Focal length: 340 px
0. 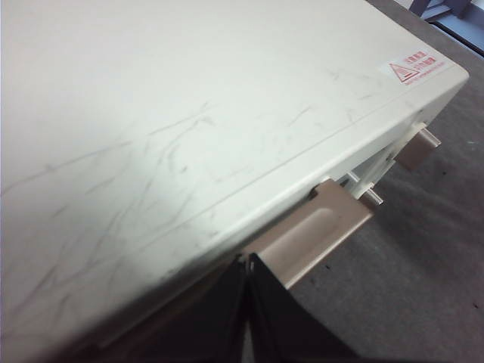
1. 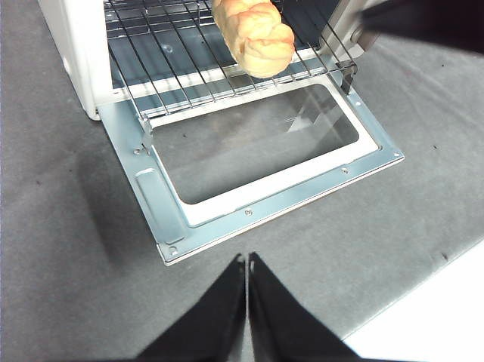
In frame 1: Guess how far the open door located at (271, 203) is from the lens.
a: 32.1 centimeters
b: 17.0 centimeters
a: 32.1 centimeters
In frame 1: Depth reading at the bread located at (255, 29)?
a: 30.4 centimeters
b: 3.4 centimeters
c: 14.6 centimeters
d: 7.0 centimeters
a: 30.4 centimeters
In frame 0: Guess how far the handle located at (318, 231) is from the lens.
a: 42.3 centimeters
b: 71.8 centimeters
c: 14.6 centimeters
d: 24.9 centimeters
c: 14.6 centimeters
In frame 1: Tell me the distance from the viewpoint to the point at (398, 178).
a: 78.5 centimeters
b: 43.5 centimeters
b: 43.5 centimeters
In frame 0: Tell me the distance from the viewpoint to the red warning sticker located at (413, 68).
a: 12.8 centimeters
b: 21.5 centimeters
b: 21.5 centimeters
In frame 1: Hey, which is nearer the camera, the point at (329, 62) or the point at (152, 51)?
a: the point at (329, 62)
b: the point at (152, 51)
b: the point at (152, 51)
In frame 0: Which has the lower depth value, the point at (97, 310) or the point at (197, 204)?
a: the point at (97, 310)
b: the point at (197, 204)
a: the point at (97, 310)
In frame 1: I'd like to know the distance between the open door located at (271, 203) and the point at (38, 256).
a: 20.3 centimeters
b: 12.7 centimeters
a: 20.3 centimeters
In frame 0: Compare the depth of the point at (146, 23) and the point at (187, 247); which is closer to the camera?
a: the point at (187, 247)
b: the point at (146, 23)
a: the point at (187, 247)
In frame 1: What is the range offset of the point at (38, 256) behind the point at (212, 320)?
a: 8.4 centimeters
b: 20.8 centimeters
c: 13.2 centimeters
b: 20.8 centimeters
